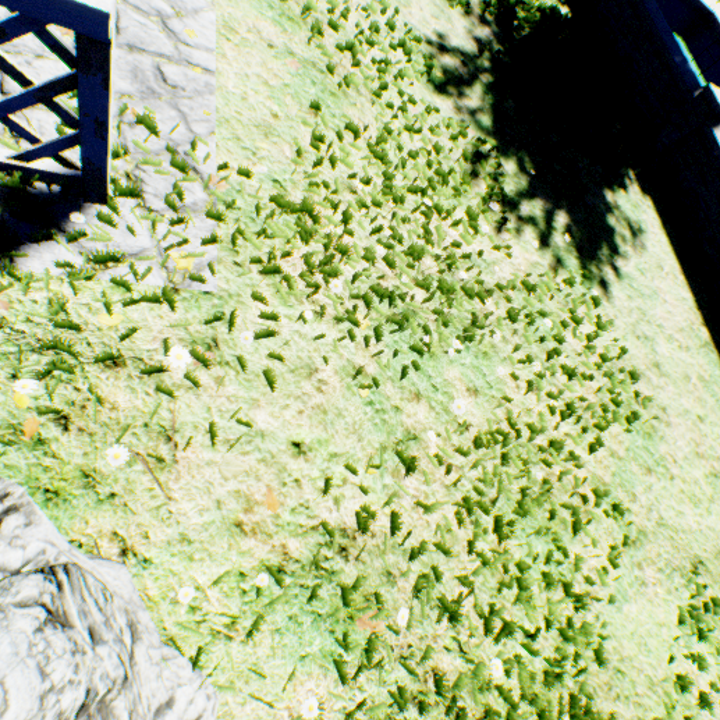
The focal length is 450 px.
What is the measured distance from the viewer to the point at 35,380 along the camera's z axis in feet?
5.96

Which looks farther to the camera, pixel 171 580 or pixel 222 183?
pixel 222 183

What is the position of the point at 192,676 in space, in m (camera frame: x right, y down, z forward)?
(-0.60, 1.15, 1.77)

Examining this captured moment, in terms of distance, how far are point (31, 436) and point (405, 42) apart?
13.5 ft

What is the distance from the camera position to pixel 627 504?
3212 mm

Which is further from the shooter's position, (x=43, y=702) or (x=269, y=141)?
(x=269, y=141)

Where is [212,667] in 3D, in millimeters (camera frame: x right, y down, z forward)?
(-550, 1157, 1823)

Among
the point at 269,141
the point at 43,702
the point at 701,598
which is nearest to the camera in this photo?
the point at 43,702

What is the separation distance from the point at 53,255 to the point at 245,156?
1203 millimetres

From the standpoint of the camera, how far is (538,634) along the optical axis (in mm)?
2517

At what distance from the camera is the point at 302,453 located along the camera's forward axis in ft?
7.37

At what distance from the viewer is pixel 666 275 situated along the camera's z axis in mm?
4842

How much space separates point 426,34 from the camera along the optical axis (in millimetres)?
4181

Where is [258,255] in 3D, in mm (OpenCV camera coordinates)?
(-559, -591, 2493)

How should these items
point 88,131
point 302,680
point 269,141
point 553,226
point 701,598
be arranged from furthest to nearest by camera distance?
point 553,226 > point 701,598 > point 269,141 > point 302,680 > point 88,131

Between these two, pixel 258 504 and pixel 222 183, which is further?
pixel 222 183

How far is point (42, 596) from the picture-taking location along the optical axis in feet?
4.41

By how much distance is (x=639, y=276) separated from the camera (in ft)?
14.9

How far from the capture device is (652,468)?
350 centimetres

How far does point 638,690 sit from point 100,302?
3.65 m

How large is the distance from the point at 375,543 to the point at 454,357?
1255 millimetres

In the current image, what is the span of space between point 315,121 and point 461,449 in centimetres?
242

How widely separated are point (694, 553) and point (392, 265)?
3210 millimetres
